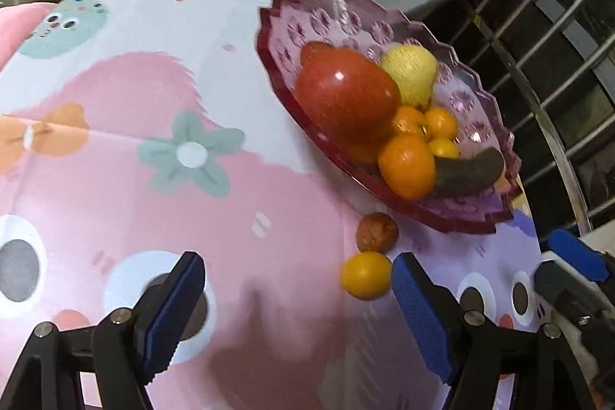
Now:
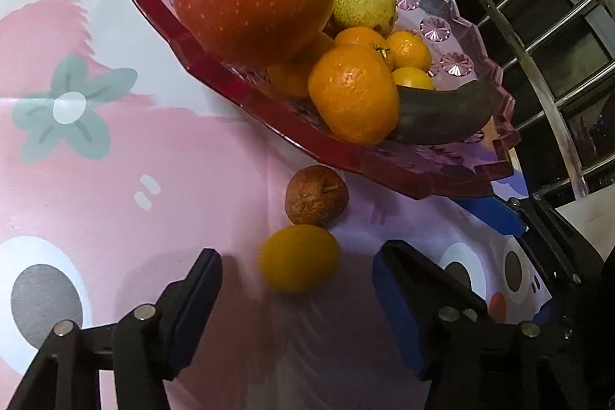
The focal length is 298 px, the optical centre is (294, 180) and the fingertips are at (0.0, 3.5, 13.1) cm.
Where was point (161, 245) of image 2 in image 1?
[271, 264]
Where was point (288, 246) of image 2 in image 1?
[359, 267]
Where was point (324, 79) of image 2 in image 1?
[391, 158]
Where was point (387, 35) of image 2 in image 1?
[426, 112]
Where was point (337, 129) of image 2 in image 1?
[396, 189]
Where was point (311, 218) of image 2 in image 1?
[375, 247]
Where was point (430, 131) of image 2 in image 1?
[455, 188]
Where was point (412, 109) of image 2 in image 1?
[443, 173]
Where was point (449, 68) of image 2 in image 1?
[471, 135]
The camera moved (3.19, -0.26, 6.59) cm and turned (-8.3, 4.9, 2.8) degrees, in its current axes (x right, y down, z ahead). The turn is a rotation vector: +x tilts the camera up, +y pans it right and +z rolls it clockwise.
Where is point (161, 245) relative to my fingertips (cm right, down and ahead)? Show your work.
Same point in image 1: (271, 264)
Lens distortion: too large to triangulate
Depth ≈ 12.2 cm
Right of the camera ≈ -6.0 cm
Down from the camera ≈ 2.9 cm
From the fingertips = (right, down, depth) − fingertips = (-6.0, 2.9, 12.2) − (0.0, 3.5, 13.1) = (-6.0, -0.6, -0.9) cm
If I closed now, would that point be between the fingertips? no
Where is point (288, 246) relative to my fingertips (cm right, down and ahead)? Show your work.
Same point in image 1: (359, 267)
Lens distortion: too large to triangulate
Depth ≈ 12.1 cm
Right of the camera = (x − centre x) × depth ÷ focal length = (288 − 294) × 12.1 ÷ 298 = -0.2 cm
Down from the camera = (y − centre y) × depth ÷ focal length = (246 − 180) × 12.1 ÷ 298 = 2.7 cm
From the fingertips = (right, down, depth) − fingertips = (-0.2, 2.7, 12.1) − (0.0, 3.5, 13.1) = (-0.2, -0.8, -1.0) cm
If I closed now, would that point be between the fingertips? yes
